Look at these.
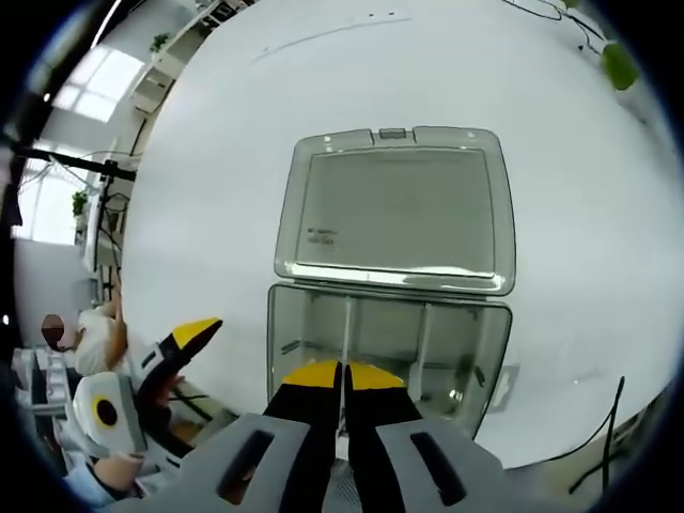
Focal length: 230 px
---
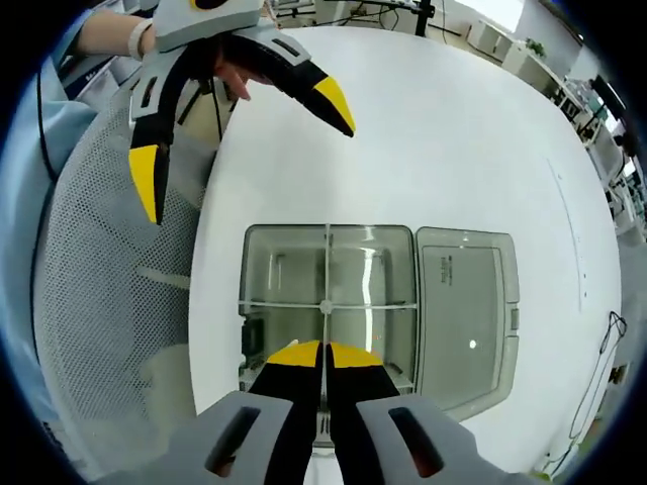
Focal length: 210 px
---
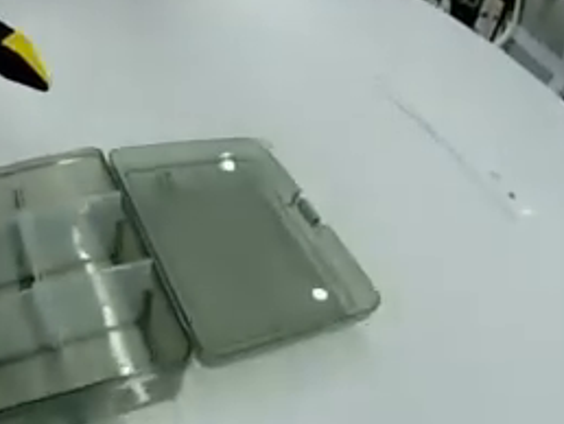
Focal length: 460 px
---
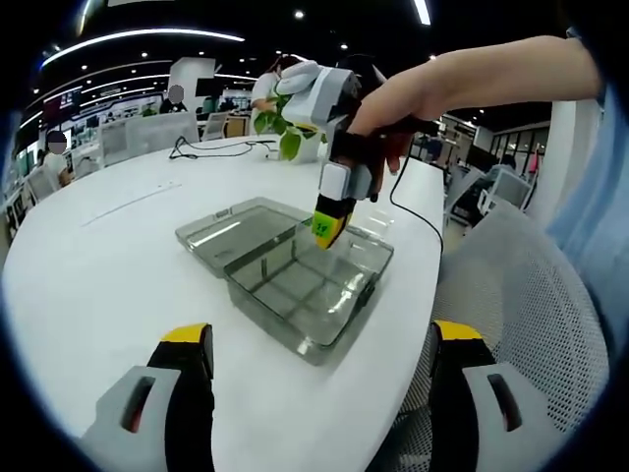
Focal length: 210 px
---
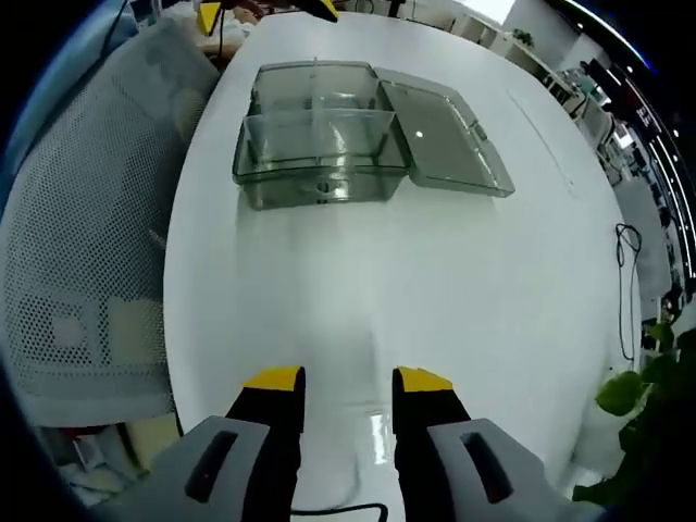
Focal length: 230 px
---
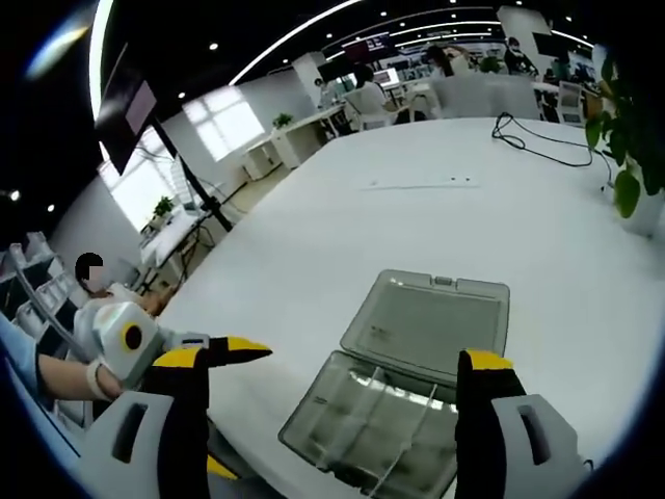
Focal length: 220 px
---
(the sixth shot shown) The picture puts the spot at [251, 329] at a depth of 336 millimeters.
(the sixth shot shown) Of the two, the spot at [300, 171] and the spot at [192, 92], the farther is the spot at [192, 92].
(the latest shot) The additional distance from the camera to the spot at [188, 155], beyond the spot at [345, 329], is 3229 millimeters.
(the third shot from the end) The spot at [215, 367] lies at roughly 129 millimeters from the camera.
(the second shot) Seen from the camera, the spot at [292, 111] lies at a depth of 231 millimeters.
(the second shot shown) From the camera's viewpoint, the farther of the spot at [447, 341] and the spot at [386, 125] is the spot at [386, 125].
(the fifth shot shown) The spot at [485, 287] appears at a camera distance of 172 millimeters.
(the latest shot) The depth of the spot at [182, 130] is 3266 millimeters.
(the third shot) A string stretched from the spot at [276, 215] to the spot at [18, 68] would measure 198 millimeters.
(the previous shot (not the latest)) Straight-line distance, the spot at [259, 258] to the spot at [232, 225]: 36 millimeters.
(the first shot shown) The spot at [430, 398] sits 151 millimeters from the camera.
